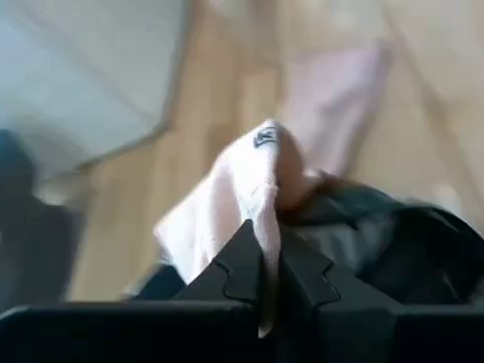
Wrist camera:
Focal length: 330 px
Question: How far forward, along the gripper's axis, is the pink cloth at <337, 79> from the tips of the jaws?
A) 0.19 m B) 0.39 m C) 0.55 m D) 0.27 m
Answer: A

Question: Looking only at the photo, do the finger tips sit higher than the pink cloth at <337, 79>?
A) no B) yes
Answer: A

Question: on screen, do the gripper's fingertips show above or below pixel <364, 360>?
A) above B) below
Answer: A

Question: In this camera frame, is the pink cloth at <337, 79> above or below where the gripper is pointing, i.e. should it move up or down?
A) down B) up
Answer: B

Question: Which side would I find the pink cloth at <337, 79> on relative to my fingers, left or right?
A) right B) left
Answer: A

